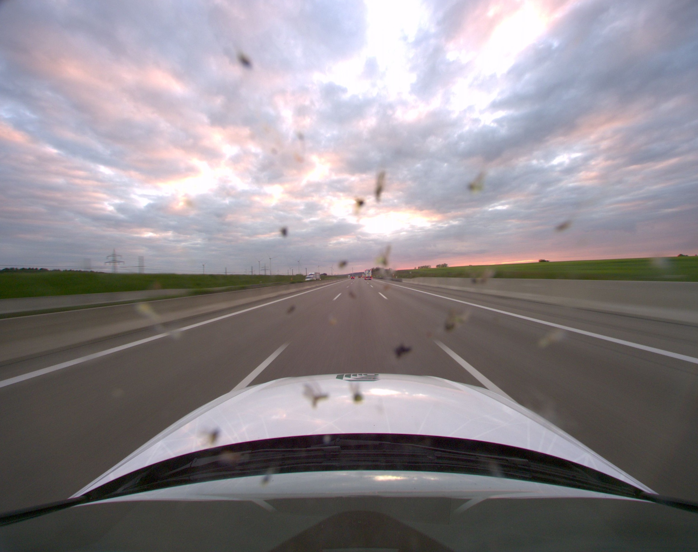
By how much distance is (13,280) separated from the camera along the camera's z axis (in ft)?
75.5

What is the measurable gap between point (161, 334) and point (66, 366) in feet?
7.36

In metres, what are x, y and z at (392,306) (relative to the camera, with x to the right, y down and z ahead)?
(1.82, 1.50, 12.36)

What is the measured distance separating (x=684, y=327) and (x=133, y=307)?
1503 cm

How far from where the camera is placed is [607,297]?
9792 millimetres

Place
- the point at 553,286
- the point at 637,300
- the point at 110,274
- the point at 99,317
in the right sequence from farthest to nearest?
1. the point at 110,274
2. the point at 553,286
3. the point at 637,300
4. the point at 99,317

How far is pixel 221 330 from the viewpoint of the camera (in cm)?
737

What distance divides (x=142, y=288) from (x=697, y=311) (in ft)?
151

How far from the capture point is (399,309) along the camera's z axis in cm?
1115

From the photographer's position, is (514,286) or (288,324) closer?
(288,324)

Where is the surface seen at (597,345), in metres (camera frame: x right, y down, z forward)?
(4.88, 1.41, 5.24)

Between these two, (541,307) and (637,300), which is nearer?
(637,300)

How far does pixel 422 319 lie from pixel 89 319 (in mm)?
9078

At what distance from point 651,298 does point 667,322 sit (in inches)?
45.8

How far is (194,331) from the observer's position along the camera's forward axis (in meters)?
7.27

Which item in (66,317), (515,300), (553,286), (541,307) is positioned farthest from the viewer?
(515,300)

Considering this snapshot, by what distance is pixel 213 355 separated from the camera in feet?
16.5

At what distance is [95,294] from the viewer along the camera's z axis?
80.0 feet

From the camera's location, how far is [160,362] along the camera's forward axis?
466 cm

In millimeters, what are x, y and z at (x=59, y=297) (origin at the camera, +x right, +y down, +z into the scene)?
(-24173, 1883, 21450)

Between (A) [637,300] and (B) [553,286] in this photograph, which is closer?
(A) [637,300]

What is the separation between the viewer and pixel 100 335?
254 inches

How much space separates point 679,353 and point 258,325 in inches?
370
